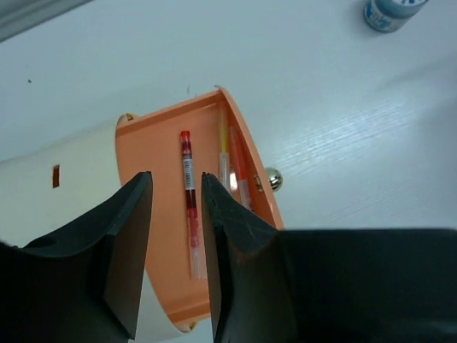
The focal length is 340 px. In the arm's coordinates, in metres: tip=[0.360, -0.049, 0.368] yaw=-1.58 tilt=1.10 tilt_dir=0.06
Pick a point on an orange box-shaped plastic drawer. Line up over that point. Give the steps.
Orange box-shaped plastic drawer: at (148, 144)
Where the gripper would land: (218, 206)
Error right in the image ~ -0.058 m
Error up in the image ~ 0.055 m
Image right, in the arm's axes = (cos(yaw), sin(yaw)) = (cos(-1.58), sin(-1.58)) = (-0.009, -1.000)
Image up, in the arm's axes = (-sin(yaw), cos(yaw)) = (1.000, -0.009)
Move = error right * image right + error up * image up = -0.058 * (-0.009, -1.000) + 0.055 * (1.000, -0.009) = (0.056, 0.058) m
Goal = tip + move = (0.360, -0.049) + (0.056, 0.058) = (0.416, 0.009) m
Distance to move = sqrt(0.056**2 + 0.058**2) = 0.081 m
Lined up before moving (within 0.02 m)? 0.081 >= 0.02, so no
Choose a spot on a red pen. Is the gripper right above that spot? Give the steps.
Red pen: at (196, 250)
Where the gripper would land: (218, 206)
Error right in the image ~ -0.013 m
Error up in the image ~ -0.046 m
Image right, in the arm's axes = (cos(yaw), sin(yaw)) = (cos(-1.58), sin(-1.58)) = (-0.009, -1.000)
Image up, in the arm's axes = (-sin(yaw), cos(yaw)) = (1.000, -0.009)
Move = error right * image right + error up * image up = -0.013 * (-0.009, -1.000) + (-0.046) * (1.000, -0.009) = (-0.046, 0.013) m
Goal = tip + move = (0.360, -0.049) + (-0.046, 0.013) = (0.314, -0.036) m
Distance to move = sqrt((-0.046)**2 + 0.013**2) = 0.048 m
Lined up (within 0.02 m)? 0.048 >= 0.02, so no
